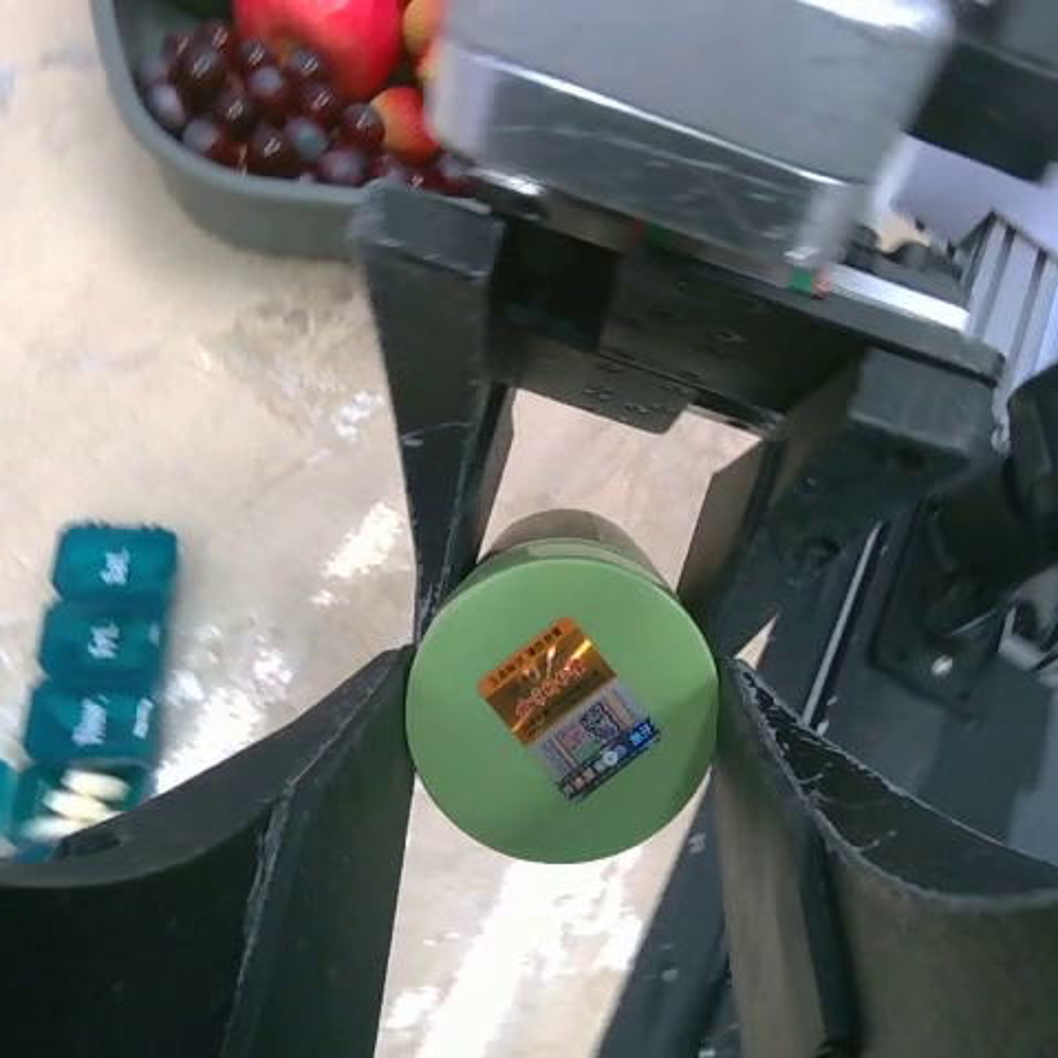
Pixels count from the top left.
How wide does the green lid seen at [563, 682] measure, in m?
0.049
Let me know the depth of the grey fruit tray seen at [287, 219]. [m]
0.377
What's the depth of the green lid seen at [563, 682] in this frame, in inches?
5.2
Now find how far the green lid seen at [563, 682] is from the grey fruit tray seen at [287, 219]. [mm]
323
